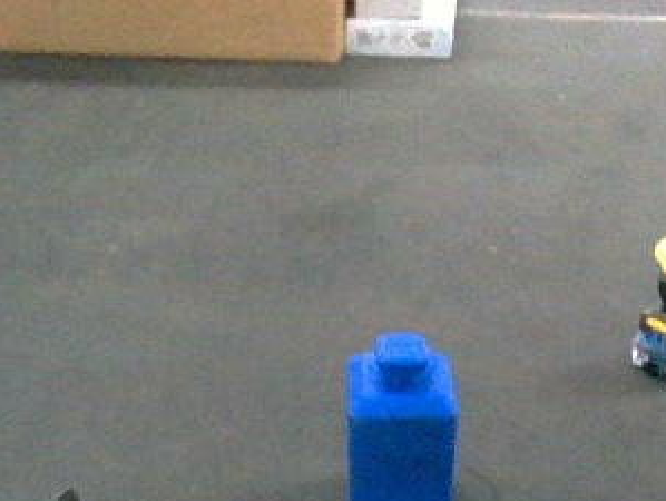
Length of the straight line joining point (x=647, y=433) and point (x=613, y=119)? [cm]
59.1 centimeters.

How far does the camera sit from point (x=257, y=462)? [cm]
45.1 centimeters.

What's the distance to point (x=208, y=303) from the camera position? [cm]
60.8 centimeters.

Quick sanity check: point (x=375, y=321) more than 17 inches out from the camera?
Yes.

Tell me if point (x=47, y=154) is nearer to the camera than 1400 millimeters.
Yes.

